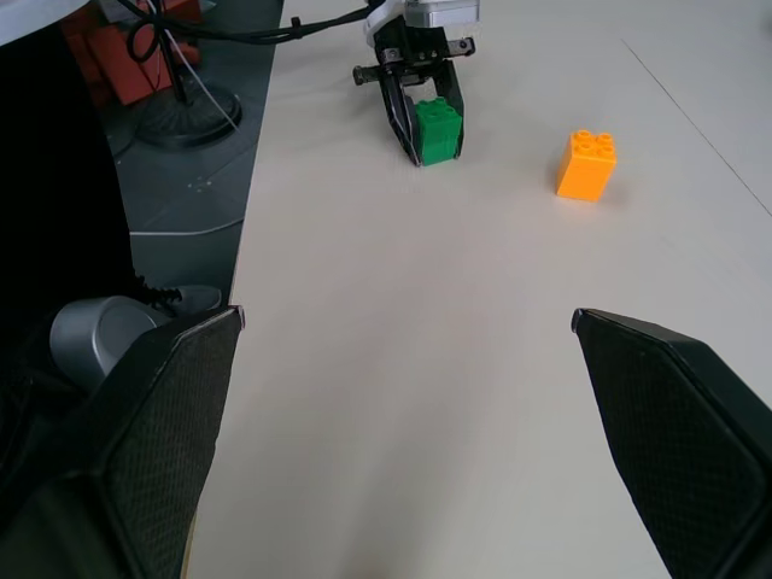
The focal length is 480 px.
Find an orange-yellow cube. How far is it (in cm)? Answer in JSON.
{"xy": [588, 163], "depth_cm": 32.5}
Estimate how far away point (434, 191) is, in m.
0.360
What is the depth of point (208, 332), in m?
0.082
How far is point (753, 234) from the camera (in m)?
0.327
